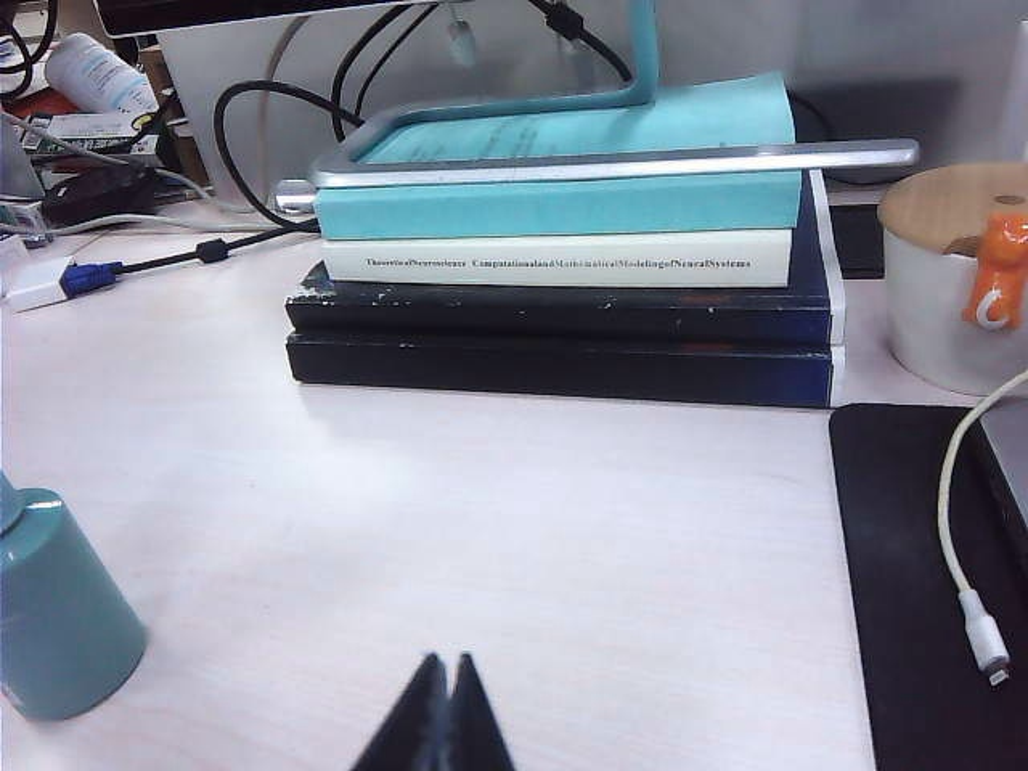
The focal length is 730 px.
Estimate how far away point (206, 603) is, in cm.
29.7
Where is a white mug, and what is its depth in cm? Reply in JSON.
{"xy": [956, 297], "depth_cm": 31.6}
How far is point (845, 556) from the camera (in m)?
0.278
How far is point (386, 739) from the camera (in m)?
0.079
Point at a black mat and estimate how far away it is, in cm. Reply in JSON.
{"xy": [932, 595], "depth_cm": 25.6}
